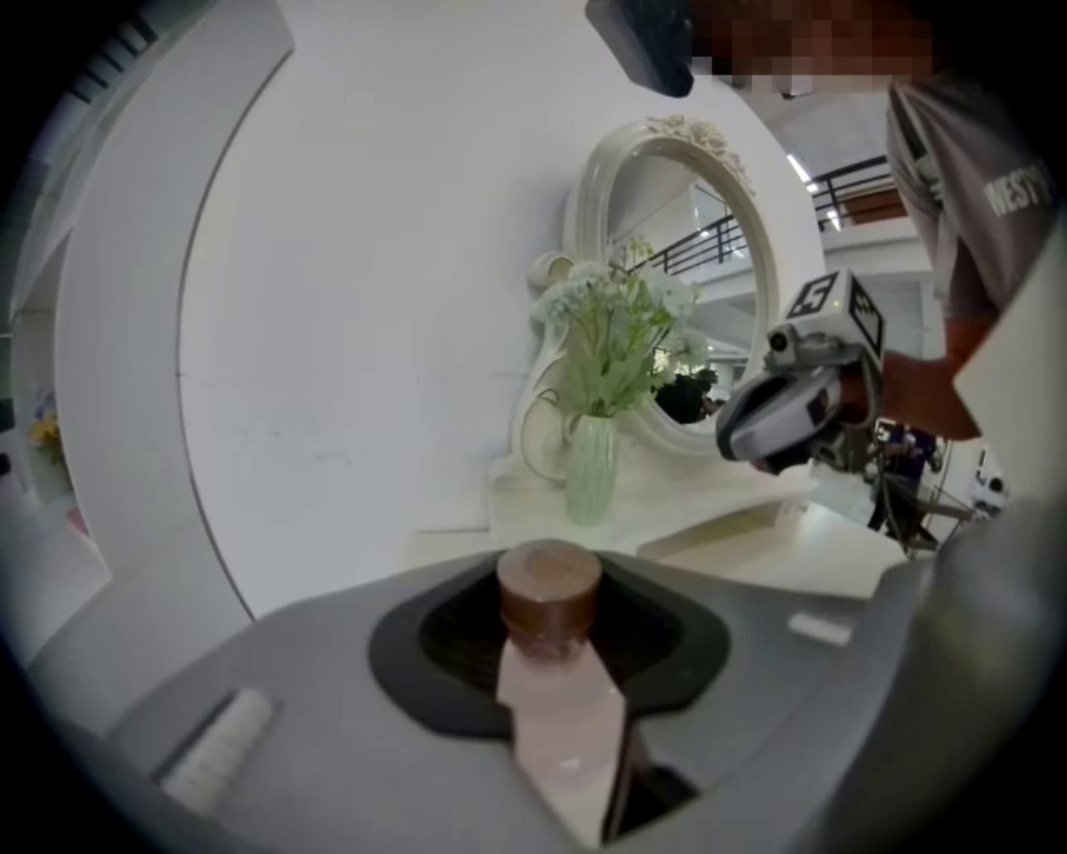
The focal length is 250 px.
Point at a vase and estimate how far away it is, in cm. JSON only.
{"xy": [592, 471], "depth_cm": 26.6}
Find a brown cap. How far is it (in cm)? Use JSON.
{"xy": [549, 592], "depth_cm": 7.6}
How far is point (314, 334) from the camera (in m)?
0.265
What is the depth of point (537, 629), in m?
0.081
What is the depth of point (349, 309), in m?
0.270
